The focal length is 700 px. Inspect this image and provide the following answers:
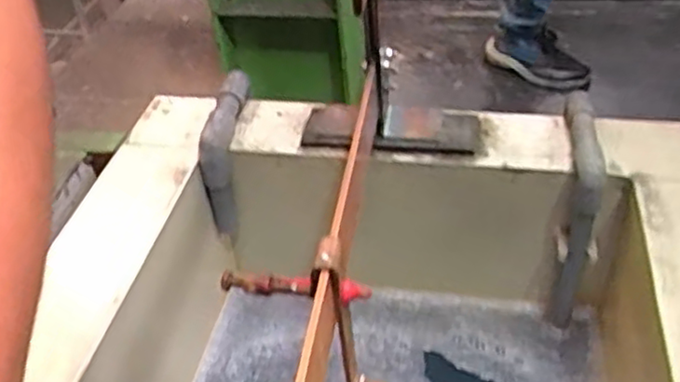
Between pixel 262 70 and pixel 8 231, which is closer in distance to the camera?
pixel 8 231

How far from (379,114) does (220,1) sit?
2.033 feet

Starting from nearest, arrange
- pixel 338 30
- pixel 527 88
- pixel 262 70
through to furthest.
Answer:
pixel 338 30 < pixel 262 70 < pixel 527 88

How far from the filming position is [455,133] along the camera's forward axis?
2.603 ft

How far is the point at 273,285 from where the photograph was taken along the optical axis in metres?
0.56

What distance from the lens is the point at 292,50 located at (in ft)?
4.41

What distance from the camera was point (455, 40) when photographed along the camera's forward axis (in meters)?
2.05

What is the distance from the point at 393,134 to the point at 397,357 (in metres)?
0.27

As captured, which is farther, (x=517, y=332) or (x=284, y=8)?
(x=284, y=8)

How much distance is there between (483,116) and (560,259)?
192mm

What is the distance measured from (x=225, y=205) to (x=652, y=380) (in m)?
0.53

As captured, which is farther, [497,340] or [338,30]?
[338,30]

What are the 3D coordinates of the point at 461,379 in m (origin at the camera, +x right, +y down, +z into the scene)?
(0.146, 0.226, 0.835)

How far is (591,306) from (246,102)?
500mm

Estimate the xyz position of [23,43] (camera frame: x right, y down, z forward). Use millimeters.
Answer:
(-127, -59, 281)

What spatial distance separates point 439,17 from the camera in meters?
2.05

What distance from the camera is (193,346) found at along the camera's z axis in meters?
0.90

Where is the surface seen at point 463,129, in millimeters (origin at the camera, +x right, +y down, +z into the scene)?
(141, -70, 795)

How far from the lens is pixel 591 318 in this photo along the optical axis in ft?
2.84

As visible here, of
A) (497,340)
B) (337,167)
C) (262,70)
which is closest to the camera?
(337,167)

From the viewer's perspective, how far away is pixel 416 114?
2.814 ft

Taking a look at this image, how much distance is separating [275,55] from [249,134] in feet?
1.81

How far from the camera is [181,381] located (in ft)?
2.84
